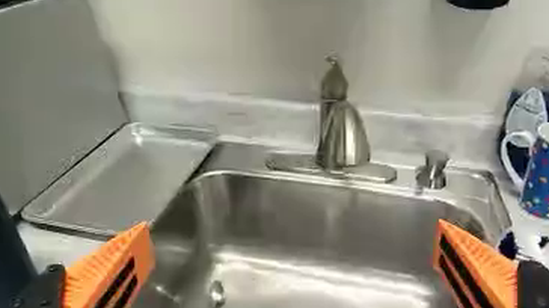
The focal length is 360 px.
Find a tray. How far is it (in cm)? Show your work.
Pixel: (122, 181)
Edges: (66, 230), (192, 127)
Apparent span = √((192 - 66)² + (230 - 127)²) = 163 px
True span ≈ 32.8 cm
Distance from the camera = focal length × true span / apparent span = 360 × 32.8 / 163 = 72.4 cm
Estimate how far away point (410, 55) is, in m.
0.680
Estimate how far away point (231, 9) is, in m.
0.704
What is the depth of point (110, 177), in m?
0.710
